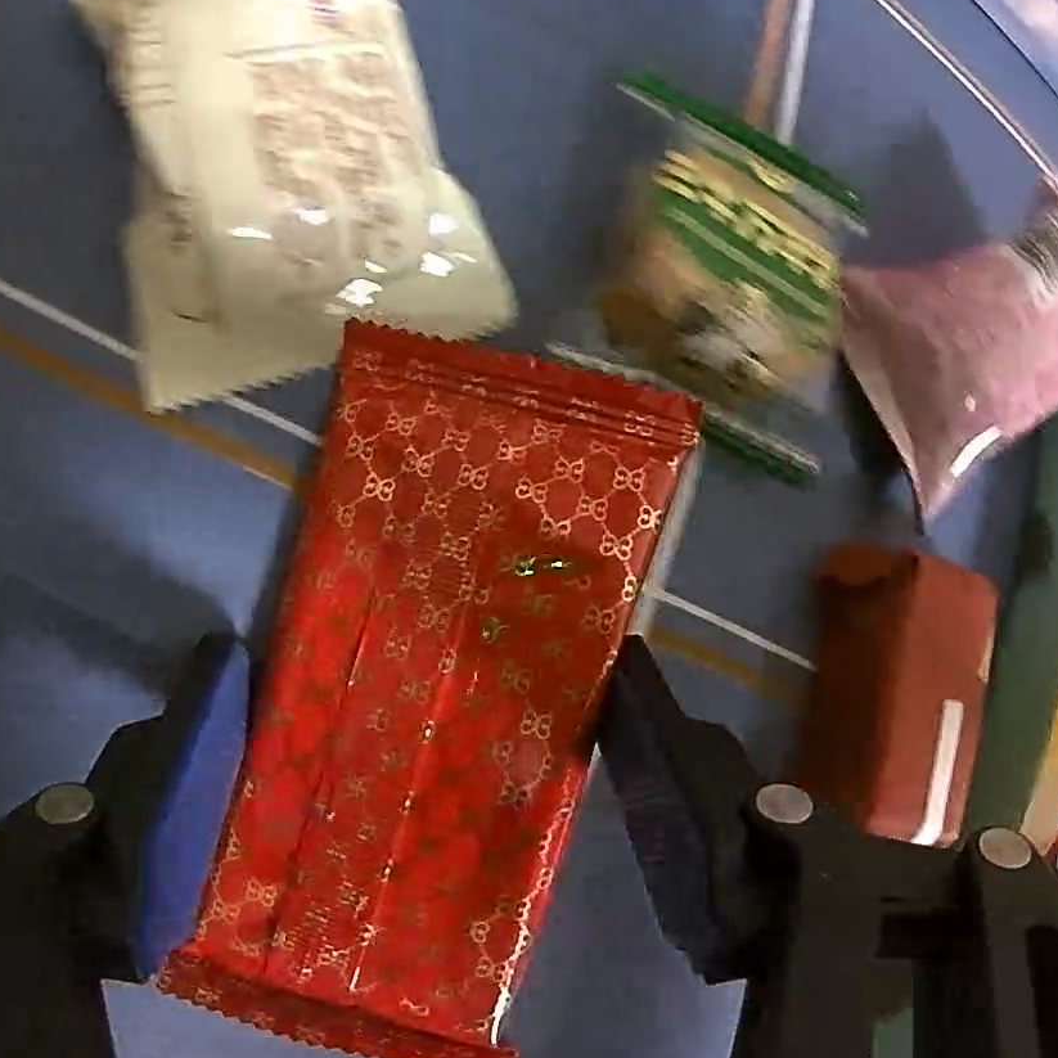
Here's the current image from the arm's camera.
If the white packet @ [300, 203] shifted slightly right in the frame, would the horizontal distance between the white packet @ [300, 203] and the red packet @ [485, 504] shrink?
yes
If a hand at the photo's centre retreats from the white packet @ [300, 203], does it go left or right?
right
